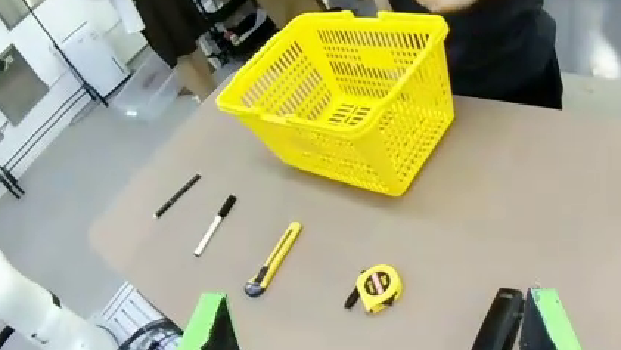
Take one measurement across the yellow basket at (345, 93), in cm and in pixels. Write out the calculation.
Real size ~ 37.0 cm
Opposite edges: (254, 58), (452, 118)
Size in the image = sqrt((452 - 254)**2 + (118 - 58)**2) = 207 px
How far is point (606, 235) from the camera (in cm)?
63.9
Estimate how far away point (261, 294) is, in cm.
79.8
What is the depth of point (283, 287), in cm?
79.1
